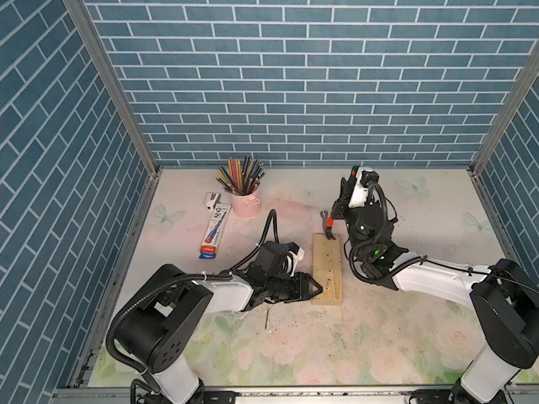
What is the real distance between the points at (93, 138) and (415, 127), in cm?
96.7
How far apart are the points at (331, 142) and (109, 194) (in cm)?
71.6
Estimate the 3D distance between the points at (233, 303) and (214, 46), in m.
0.69
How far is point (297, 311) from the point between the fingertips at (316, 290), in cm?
7.5
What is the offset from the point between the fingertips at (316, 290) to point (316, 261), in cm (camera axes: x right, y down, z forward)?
0.2, -6.8, 5.1
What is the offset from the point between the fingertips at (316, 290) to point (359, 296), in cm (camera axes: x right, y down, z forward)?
11.7, 2.3, 2.6
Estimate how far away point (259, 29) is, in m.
0.89
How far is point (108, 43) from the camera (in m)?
0.92
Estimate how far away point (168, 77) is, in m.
1.00
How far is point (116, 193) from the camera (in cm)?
104.4
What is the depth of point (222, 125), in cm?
112.9
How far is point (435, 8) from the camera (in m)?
0.85
